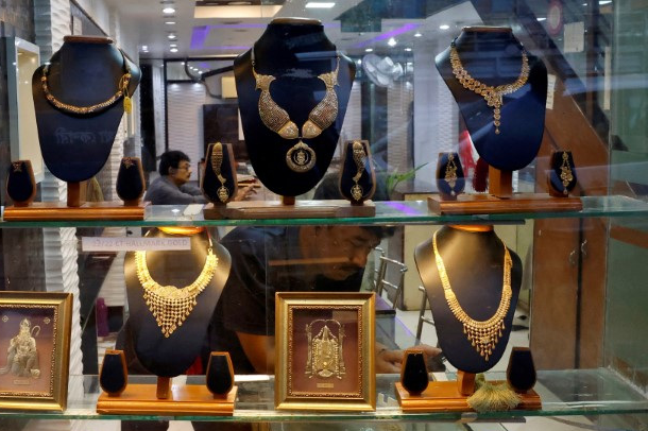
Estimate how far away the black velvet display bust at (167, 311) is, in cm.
157.4
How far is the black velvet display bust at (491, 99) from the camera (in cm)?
150.9
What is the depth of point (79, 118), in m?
1.527
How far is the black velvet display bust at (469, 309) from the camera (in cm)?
155.1
